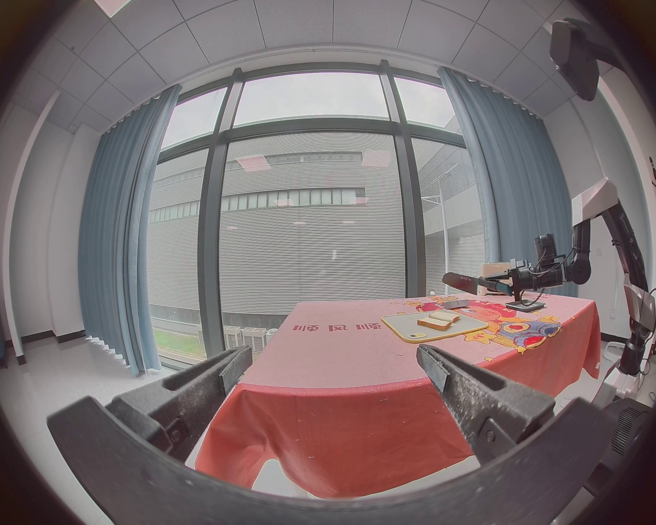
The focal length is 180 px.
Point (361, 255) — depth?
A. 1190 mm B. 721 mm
A.

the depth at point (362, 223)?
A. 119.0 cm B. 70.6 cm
A.

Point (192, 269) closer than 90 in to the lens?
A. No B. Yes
B.

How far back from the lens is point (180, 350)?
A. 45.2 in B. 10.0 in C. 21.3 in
A.

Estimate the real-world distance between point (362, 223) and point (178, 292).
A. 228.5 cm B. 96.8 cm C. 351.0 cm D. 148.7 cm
D.

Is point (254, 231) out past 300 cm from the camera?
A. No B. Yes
A.

